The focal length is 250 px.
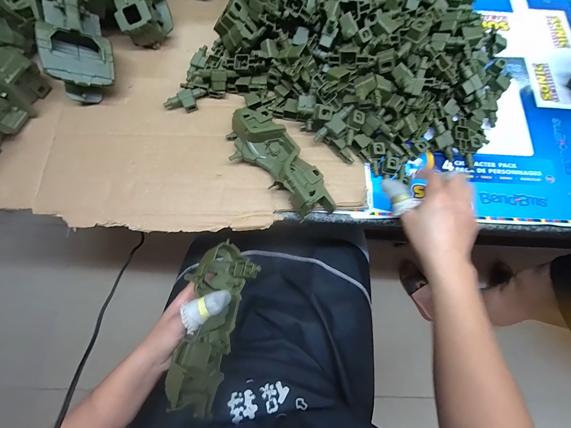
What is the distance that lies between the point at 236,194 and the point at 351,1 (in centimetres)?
29.1

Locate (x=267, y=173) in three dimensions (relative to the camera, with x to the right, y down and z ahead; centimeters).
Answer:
(-2.6, -5.8, 35.0)

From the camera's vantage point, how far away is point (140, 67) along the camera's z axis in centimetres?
39.7

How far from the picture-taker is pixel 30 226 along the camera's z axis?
3.649 ft

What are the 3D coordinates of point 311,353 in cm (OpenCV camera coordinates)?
(4.0, 22.1, 38.9)

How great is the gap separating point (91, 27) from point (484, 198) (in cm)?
62.7

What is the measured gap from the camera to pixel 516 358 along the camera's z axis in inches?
48.46

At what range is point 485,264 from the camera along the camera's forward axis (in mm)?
1002

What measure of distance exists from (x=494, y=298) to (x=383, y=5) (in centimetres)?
76.5

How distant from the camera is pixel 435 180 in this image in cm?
29.9

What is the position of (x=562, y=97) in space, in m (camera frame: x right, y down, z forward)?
(0.455, -0.192, 0.403)

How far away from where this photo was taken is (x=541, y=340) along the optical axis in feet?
3.828

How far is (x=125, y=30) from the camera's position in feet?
1.161

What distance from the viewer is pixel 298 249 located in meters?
0.481

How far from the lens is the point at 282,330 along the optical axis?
0.412 m

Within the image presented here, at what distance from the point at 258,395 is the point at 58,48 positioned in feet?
1.657

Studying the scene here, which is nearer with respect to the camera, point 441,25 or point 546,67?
point 441,25

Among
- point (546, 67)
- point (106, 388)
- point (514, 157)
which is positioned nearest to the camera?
point (106, 388)

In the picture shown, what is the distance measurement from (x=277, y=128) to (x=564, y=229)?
431 millimetres

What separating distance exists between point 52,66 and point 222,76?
0.207 m

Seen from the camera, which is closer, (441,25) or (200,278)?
(200,278)

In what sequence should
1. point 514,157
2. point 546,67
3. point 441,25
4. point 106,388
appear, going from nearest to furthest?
1. point 106,388
2. point 441,25
3. point 514,157
4. point 546,67

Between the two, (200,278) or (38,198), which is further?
(38,198)
